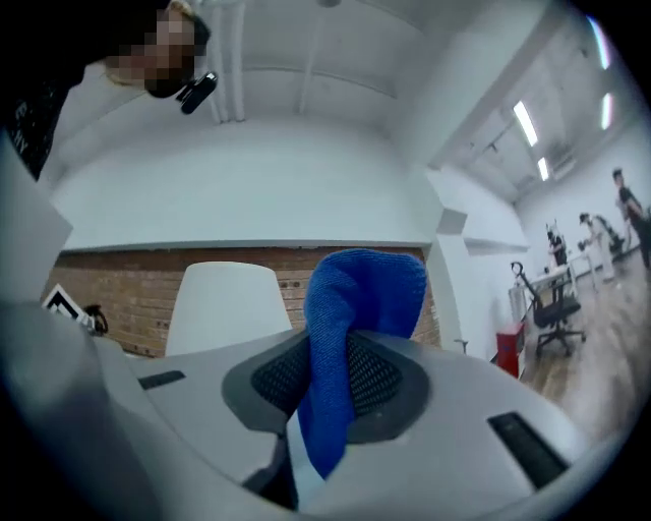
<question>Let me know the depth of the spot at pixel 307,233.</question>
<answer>88.5 cm.</answer>
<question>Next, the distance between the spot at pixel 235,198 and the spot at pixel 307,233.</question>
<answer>51.9 cm.</answer>
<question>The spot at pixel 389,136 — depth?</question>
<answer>161.1 cm.</answer>
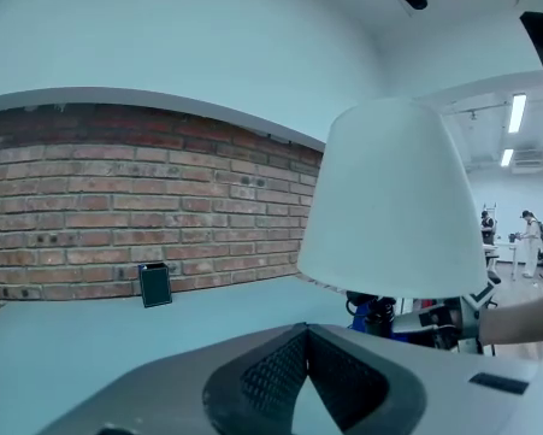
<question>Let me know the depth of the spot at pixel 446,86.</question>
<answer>90.5 cm.</answer>
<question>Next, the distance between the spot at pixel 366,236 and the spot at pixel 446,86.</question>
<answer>190.3 cm.</answer>
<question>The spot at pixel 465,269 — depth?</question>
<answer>8.6 cm.</answer>
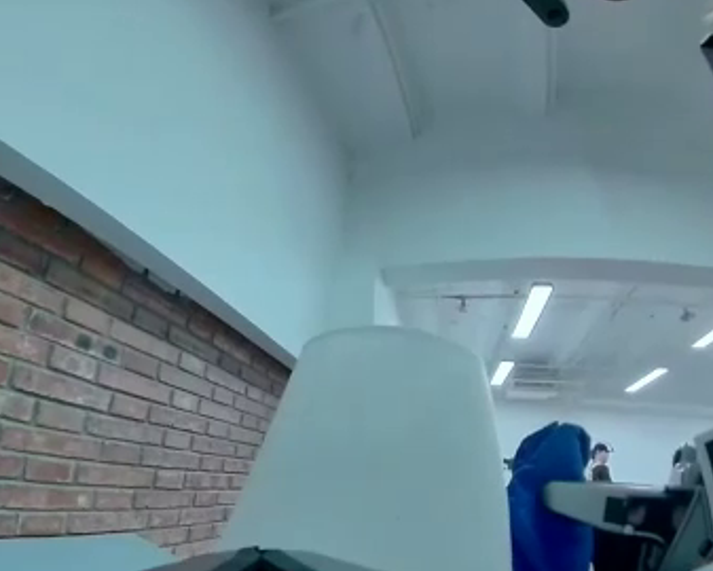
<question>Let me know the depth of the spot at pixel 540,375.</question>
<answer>544.3 cm.</answer>
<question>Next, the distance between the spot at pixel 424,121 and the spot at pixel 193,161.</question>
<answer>214.0 cm.</answer>
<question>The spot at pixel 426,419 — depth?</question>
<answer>17.5 cm.</answer>
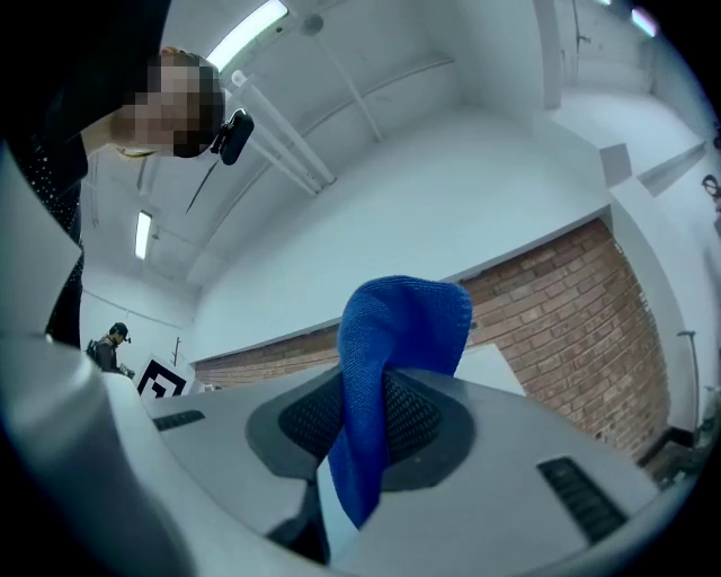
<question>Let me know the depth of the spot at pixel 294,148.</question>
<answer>144.1 cm.</answer>
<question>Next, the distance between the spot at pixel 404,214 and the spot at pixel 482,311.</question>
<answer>70.2 cm.</answer>
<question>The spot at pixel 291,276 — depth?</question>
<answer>133.9 cm.</answer>
